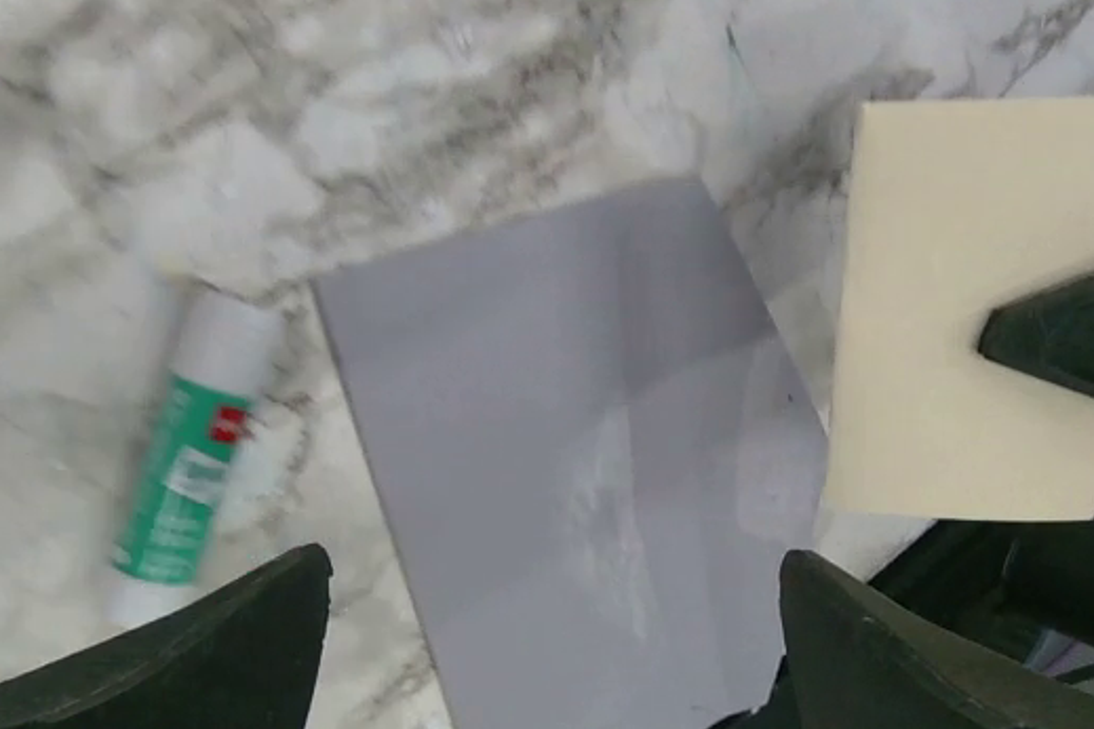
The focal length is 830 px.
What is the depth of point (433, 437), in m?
0.243
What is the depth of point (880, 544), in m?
0.397
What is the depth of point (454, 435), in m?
0.247
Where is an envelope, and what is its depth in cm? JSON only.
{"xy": [563, 496], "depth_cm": 27.7}
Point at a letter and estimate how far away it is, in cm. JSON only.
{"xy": [995, 296], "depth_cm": 19.8}
